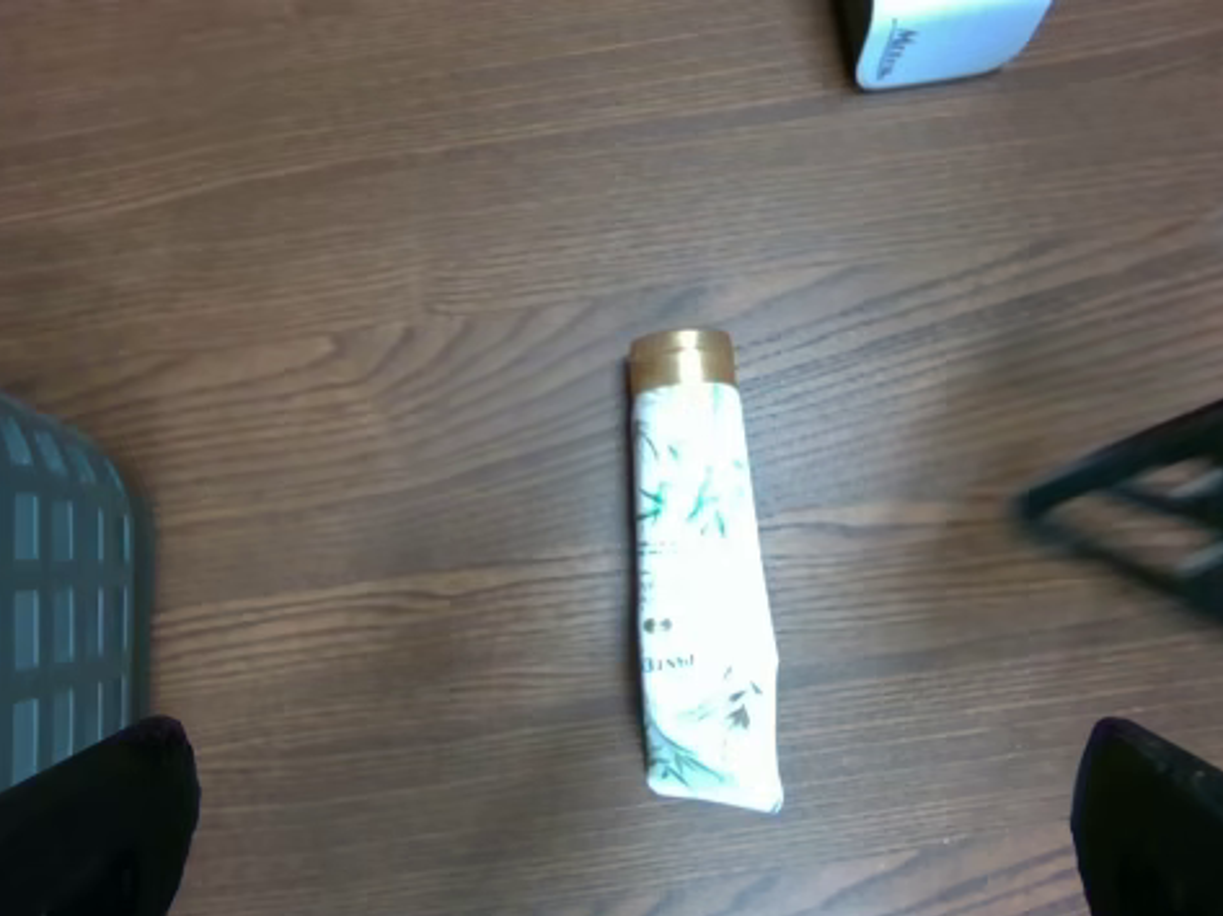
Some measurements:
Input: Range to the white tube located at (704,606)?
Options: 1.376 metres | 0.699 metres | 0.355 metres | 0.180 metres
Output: 0.355 metres
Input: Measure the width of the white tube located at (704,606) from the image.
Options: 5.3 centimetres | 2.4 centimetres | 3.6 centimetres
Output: 5.3 centimetres
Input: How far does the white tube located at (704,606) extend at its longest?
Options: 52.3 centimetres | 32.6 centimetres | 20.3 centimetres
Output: 20.3 centimetres
